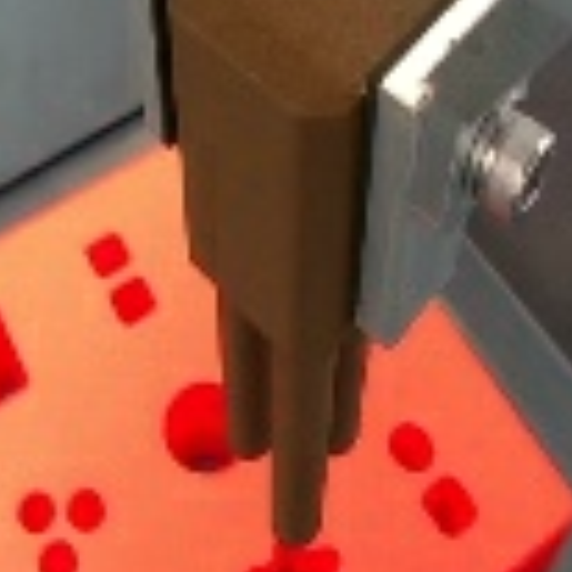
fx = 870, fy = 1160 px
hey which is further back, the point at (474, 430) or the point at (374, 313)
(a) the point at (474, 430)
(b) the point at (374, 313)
(a)
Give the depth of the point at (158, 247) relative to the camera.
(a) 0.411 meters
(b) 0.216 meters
(a)
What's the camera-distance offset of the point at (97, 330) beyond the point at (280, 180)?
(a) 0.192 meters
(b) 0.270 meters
(b)
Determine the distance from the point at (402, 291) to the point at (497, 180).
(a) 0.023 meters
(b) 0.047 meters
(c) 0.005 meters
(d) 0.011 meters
(a)
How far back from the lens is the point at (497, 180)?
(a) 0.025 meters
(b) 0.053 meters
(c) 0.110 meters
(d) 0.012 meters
(c)
